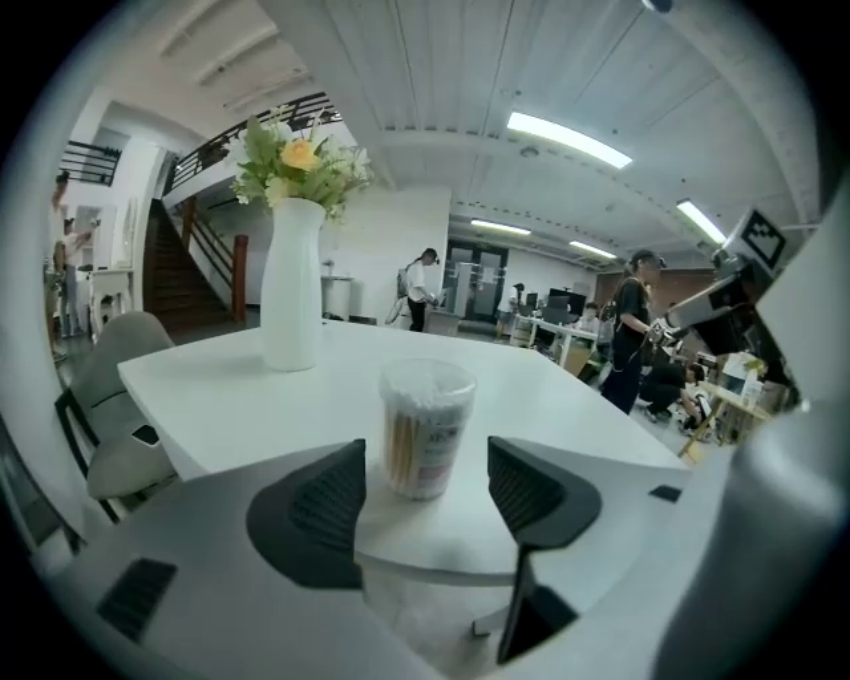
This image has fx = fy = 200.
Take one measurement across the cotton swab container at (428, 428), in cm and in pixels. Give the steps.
Actual size ≈ 4.4 cm
Edge pixels: (383, 428), (464, 428)
Size in the image = 464 - 383 = 81 px
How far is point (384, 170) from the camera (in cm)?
234.2
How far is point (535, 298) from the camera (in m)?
3.754
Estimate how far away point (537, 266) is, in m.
4.540
